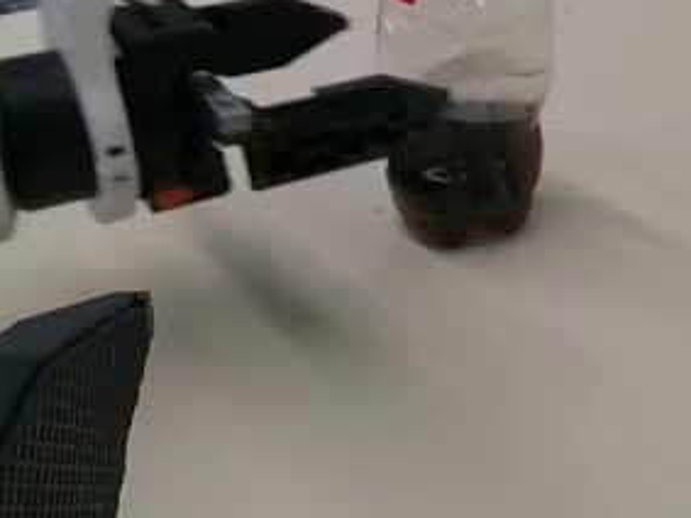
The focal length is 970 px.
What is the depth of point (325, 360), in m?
0.356
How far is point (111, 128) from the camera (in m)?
0.305
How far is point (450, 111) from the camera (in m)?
0.381
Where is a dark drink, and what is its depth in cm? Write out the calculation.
Pixel: (467, 174)
Endpoints: (389, 177), (538, 177)
Span in pixels = 538 - 389 = 149 px
True span ≈ 6.4 cm
Distance from the camera = focal length × true span / span in pixels = 970 × 6.4 / 149 = 41.7 cm
